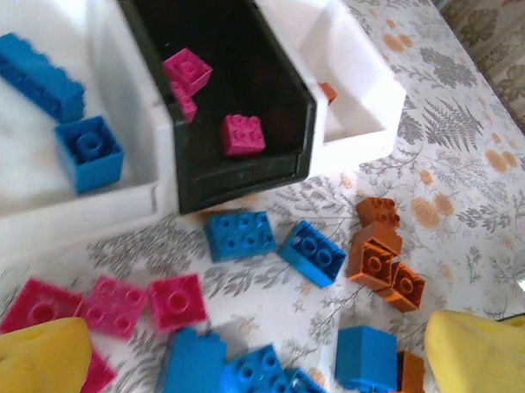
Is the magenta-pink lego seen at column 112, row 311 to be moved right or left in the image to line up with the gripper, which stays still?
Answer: right
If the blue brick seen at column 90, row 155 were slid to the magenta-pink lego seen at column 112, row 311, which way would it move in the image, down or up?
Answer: down
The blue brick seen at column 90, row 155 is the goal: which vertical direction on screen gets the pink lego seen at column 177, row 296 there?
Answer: up
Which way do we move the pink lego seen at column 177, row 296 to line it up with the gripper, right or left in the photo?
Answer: right
